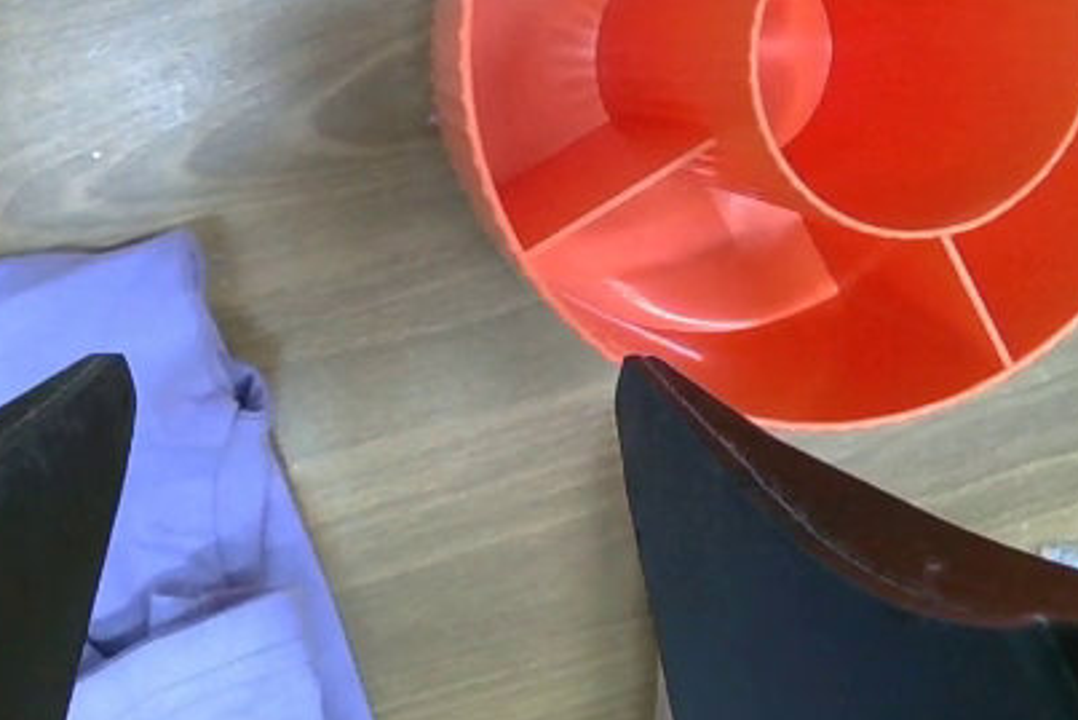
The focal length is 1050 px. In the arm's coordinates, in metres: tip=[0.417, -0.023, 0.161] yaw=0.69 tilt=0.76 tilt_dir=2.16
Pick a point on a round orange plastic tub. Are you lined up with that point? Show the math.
Round orange plastic tub: pixel (822, 140)
Spot straight below the gripper: (345, 251)
Gap right in the picture ≈ 0.114 m
Gap up in the picture ≈ 0.031 m
Picture right, in the arm's axes = (cos(yaw), sin(yaw)) = (cos(0.69), sin(0.69)) = (0.771, 0.637)
Picture up, in the arm's axes = (-sin(yaw), cos(yaw)) = (-0.637, 0.771)
Move = gap right * picture right + gap up * picture up = 0.114 * (0.771, 0.637) + 0.031 * (-0.637, 0.771) = (0.068, 0.097) m
Target = tip + move = (0.417, -0.023) + (0.068, 0.097) = (0.485, 0.074) m
Distance to move = sqrt(0.068^2 + 0.097^2) = 0.118 m
Lined up (within 0.02 m)? 0.118 >= 0.02, so no
